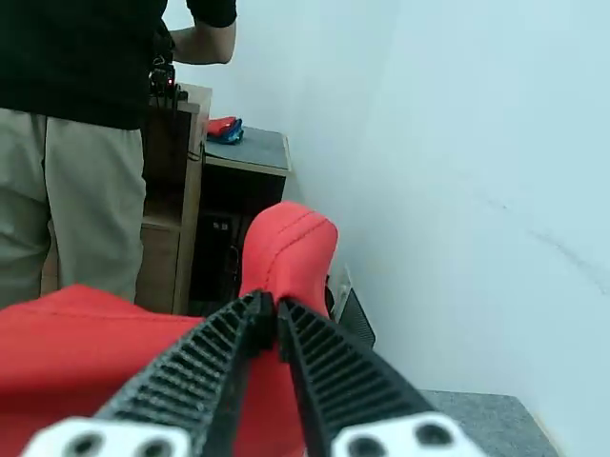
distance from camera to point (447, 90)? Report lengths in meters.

0.839 meters.

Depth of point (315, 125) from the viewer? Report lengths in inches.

61.2 inches.

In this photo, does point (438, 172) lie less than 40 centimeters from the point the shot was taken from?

No.

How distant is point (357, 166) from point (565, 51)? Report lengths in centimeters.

73.9 centimeters.

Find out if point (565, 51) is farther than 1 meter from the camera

No.

